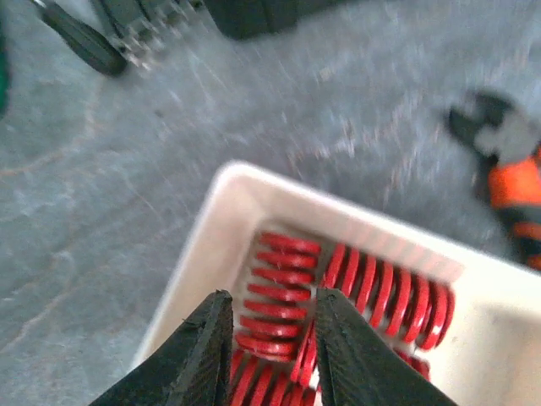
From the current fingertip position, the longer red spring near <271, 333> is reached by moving 3 mm left, 39 mm down and 32 mm forward.
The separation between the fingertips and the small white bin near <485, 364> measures 116 mm.
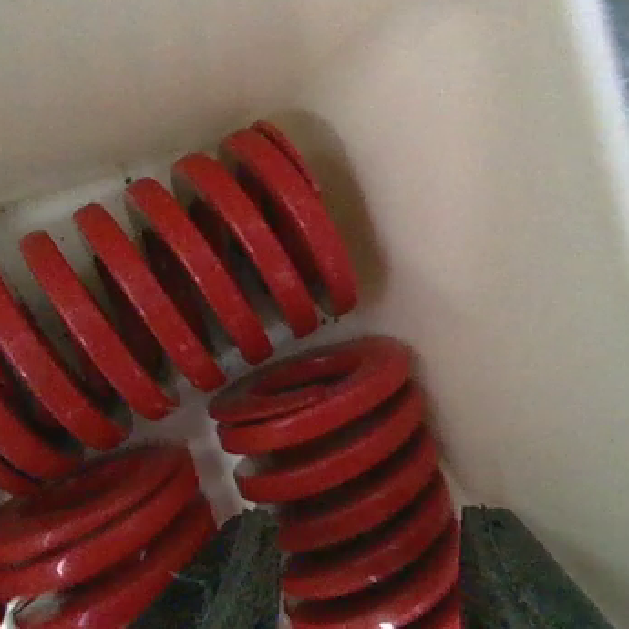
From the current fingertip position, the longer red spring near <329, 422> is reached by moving 7 mm left, 16 mm up and 14 mm forward.
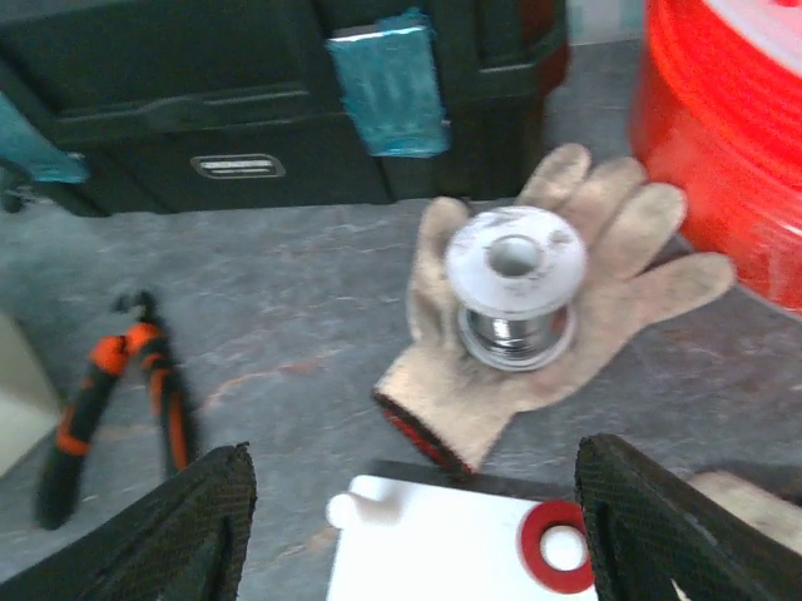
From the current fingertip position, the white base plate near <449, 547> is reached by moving 21 mm right, 128 mm down and 75 mm forward.
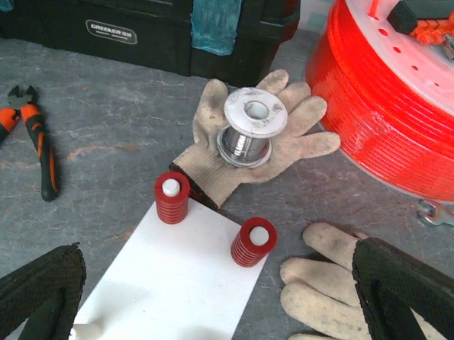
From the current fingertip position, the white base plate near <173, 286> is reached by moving 32 mm left, 143 mm down and 106 mm forward.
